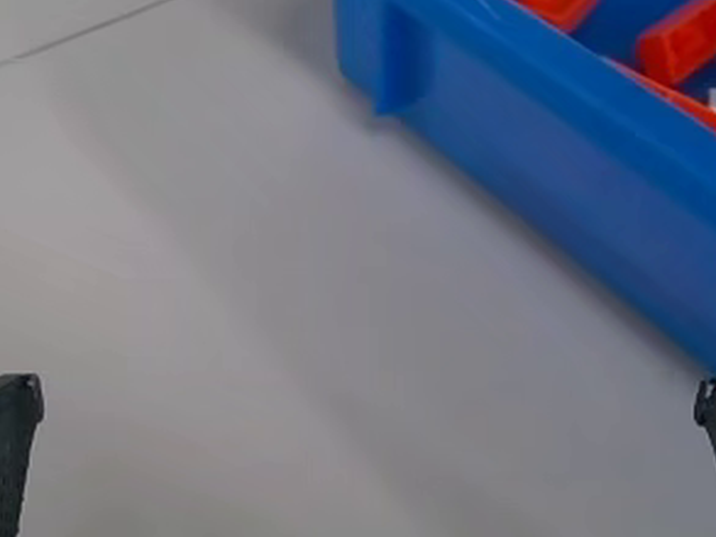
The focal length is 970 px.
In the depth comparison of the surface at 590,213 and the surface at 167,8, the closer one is the surface at 590,213.
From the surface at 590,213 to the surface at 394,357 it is 2.1 inches.
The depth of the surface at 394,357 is 8.3 inches.
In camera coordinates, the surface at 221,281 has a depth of 8.8 inches.
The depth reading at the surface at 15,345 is 8.1 inches.
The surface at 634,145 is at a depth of 7.2 inches.
